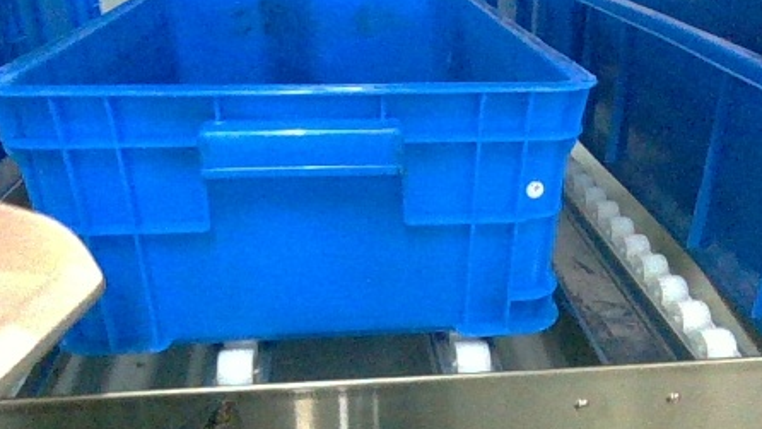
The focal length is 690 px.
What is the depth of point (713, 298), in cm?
51.8
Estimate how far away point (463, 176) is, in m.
0.38
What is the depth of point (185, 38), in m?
0.71
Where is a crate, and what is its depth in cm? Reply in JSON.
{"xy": [289, 158], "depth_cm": 34.9}
